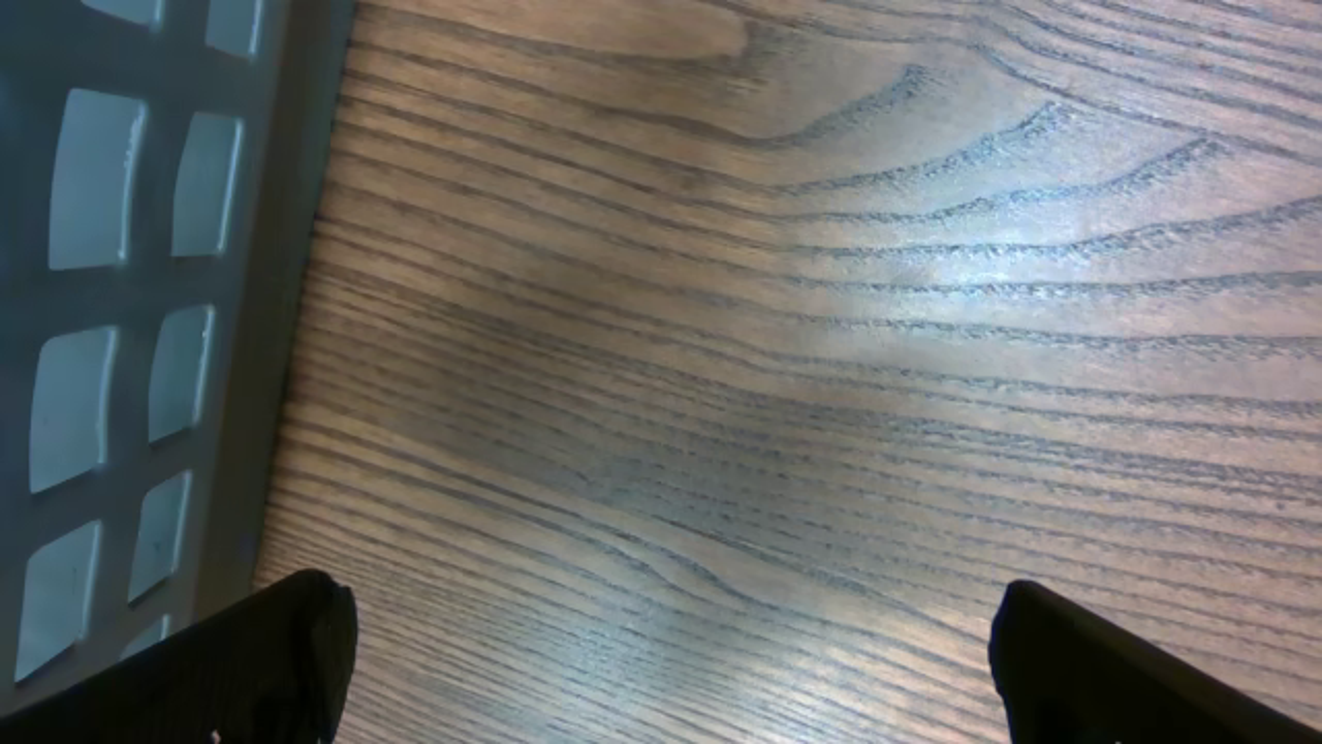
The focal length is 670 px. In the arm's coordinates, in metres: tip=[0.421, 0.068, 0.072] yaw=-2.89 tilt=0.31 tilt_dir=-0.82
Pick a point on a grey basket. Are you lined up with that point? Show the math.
Grey basket: at (168, 94)
Where the gripper would land: (706, 453)
Gap right in the picture ≈ -0.080 m
Gap up in the picture ≈ 0.073 m
Picture right, in the arm's axes = (cos(yaw), sin(yaw)) = (cos(-2.89), sin(-2.89)) = (-0.969, -0.249)
Picture up, in the arm's axes = (-sin(yaw), cos(yaw)) = (0.249, -0.969)
Move = gap right × picture right + gap up × picture up = -0.080 × (-0.969, -0.249) + 0.073 × (0.249, -0.969) = (0.096, -0.051) m
New position = tip + move = (0.421, 0.068) + (0.096, -0.051) = (0.517, 0.017) m
Length of the move = √(0.096² + (-0.051)²) = 0.109 m
Lined up (within 0.02 m)? 0.109 ≥ 0.02, so no
